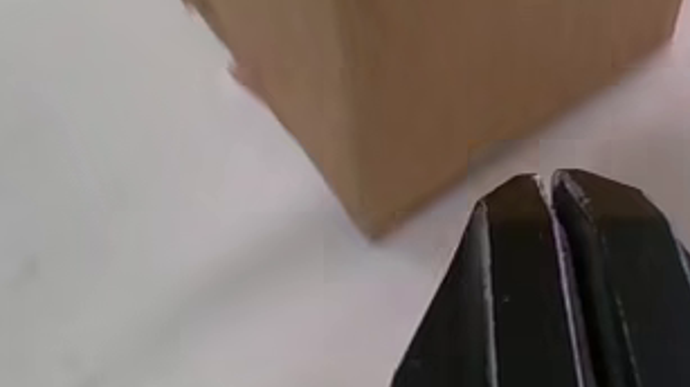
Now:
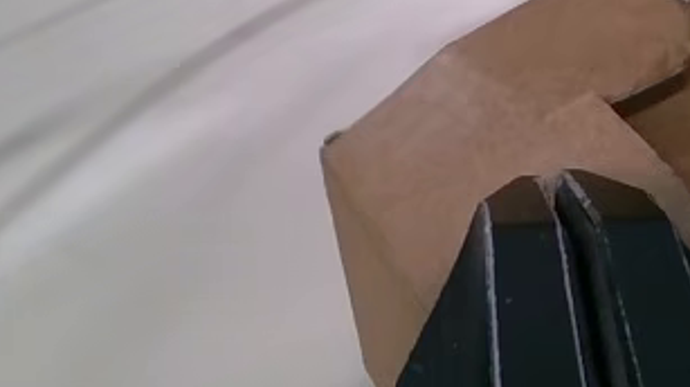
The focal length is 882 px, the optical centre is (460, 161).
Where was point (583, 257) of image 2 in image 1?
on the gripper
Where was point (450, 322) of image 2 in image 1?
on the gripper
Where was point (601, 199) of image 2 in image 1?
on the gripper
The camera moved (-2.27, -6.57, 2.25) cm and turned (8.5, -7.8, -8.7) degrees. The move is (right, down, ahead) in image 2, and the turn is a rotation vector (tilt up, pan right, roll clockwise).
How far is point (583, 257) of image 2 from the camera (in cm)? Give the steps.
Same point in image 1: it moves with the camera, so can't triangulate
Estimated depth ≈ 7.8 cm
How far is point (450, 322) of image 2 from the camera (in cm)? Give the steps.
Same point in image 1: it moves with the camera, so can't triangulate
Estimated depth ≈ 7.2 cm
